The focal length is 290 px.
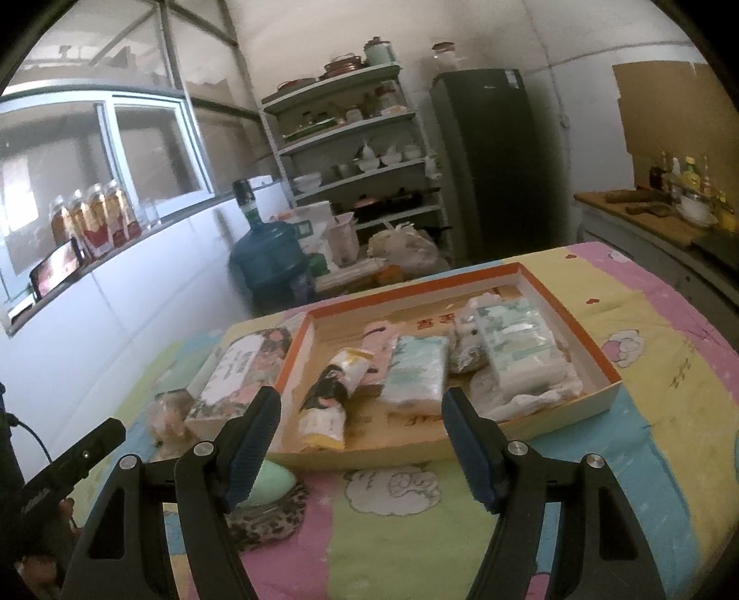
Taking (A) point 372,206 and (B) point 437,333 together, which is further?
(A) point 372,206

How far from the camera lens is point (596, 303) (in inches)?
10.03

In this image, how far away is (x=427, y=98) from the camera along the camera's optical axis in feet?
5.367

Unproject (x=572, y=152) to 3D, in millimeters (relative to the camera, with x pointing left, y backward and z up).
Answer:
(-1319, -1209, 1035)

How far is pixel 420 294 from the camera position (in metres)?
0.363

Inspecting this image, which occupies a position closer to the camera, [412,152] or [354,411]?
[354,411]

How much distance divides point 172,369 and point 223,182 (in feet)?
3.801

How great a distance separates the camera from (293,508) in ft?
0.579

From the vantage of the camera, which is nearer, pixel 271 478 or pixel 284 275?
pixel 271 478

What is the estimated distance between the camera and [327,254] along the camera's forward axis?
1.368m

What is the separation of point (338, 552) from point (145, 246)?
0.790 meters

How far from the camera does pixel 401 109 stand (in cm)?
153.2

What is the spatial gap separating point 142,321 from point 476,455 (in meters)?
0.734

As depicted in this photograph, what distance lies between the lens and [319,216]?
4.246 feet

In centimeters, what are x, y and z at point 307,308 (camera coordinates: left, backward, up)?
(9.7, -48.3, 1.2)

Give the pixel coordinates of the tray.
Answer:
(609, 378)

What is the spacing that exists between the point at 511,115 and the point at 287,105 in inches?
59.76

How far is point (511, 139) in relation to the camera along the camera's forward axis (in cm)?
135.2
